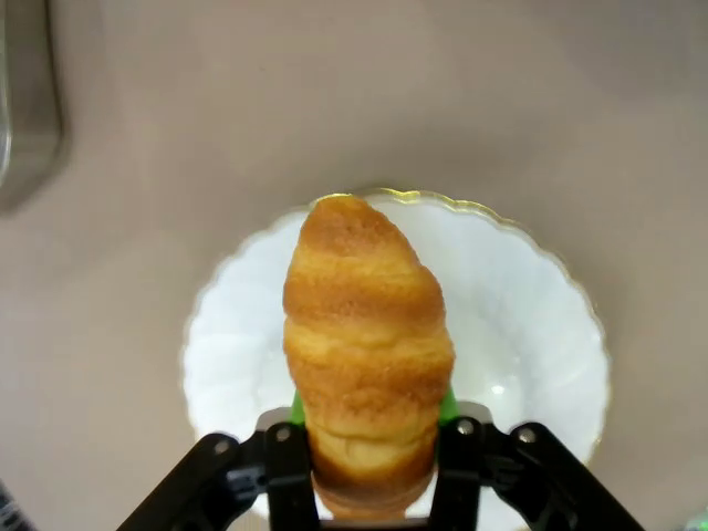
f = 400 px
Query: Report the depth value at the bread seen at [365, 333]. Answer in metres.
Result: 0.112 metres
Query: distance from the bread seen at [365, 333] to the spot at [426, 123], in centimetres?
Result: 9.3 centimetres
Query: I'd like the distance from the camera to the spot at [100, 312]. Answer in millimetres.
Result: 213 millimetres
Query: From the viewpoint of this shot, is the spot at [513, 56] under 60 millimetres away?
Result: no
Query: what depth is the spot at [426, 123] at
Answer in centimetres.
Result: 15.4 centimetres
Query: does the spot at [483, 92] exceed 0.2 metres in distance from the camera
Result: no
